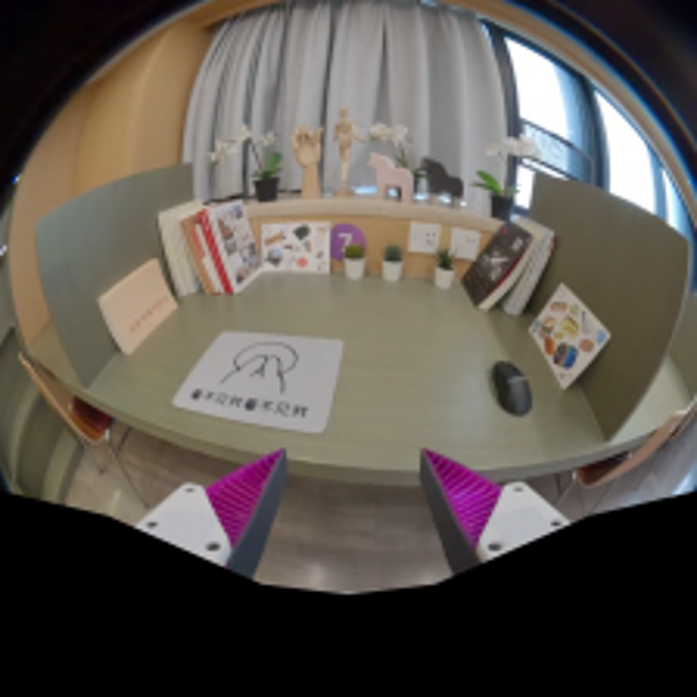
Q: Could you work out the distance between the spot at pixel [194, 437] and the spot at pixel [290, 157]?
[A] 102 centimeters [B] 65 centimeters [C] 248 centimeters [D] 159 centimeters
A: [A] 102 centimeters
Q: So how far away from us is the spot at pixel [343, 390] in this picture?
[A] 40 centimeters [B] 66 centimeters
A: [A] 40 centimeters
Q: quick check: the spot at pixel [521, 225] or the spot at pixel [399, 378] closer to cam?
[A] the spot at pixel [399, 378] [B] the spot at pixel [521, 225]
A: [A] the spot at pixel [399, 378]
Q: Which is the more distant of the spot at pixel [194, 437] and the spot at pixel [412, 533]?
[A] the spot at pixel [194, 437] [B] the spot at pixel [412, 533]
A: [B] the spot at pixel [412, 533]
